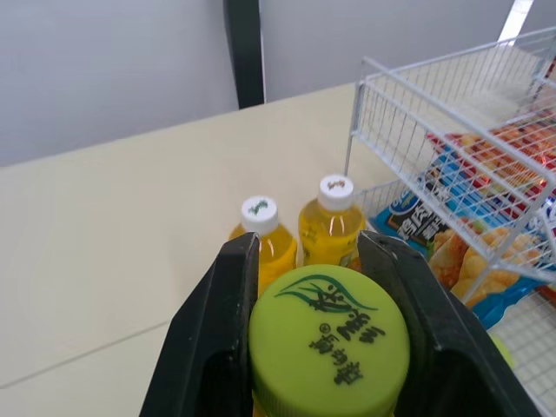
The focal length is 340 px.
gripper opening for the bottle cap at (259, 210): 27 mm
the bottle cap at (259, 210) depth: 267 mm
